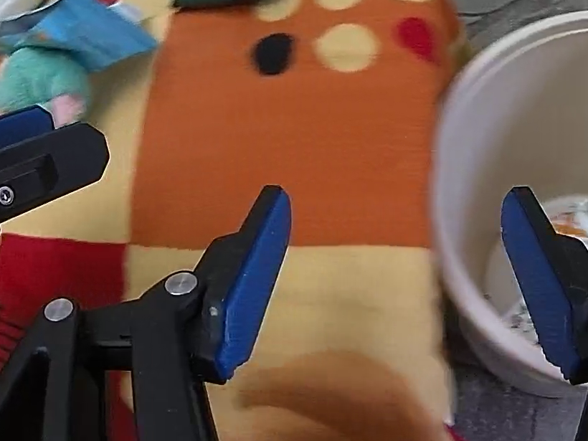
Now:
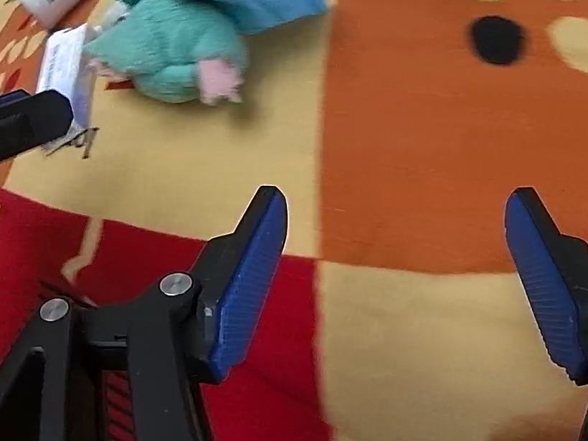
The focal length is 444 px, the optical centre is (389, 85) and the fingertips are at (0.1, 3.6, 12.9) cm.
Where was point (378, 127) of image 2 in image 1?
[176, 137]
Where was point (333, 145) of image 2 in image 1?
[146, 156]
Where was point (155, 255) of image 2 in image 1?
[32, 255]
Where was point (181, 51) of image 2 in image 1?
[41, 91]
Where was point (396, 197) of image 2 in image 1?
[182, 194]
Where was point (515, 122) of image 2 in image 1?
[276, 123]
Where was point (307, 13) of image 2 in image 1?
[139, 49]
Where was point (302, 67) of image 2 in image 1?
[133, 94]
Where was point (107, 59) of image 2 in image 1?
out of view
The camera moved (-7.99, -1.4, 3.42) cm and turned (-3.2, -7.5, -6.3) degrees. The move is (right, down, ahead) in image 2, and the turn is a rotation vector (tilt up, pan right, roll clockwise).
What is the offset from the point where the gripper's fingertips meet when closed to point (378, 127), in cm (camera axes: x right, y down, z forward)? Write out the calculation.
Same point in image 1: (176, 137)
Lens distortion: too large to triangulate
Depth ≈ 19.2 cm
Right of the camera = (x - centre x) · depth / focal length = (378 - 389) · 19.2 / 444 = -0.5 cm
Down from the camera = (y - centre y) · depth / focal length = (127 - 85) · 19.2 / 444 = 1.8 cm
From the fingertips = (right, down, depth) - fingertips = (-0.5, 1.8, 19.2) - (0.1, 3.6, 12.9) = (-0.6, -1.8, 6.3) cm
If I closed now, would that point be between the fingertips? no
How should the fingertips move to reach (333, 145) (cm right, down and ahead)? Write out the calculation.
Same point in image 1: (146, 156)
Lens distortion: too large to triangulate
Depth ≈ 19.1 cm
Right of the camera = (x - centre x) · depth / focal length = (333 - 389) · 19.1 / 444 = -2.4 cm
Down from the camera = (y - centre y) · depth / focal length = (145 - 85) · 19.1 / 444 = 2.6 cm
From the fingertips = (right, down, depth) - fingertips = (-2.4, 2.6, 19.1) - (0.1, 3.6, 12.9) = (-2.5, -1.0, 6.2) cm
If I closed now, would that point be between the fingertips? no
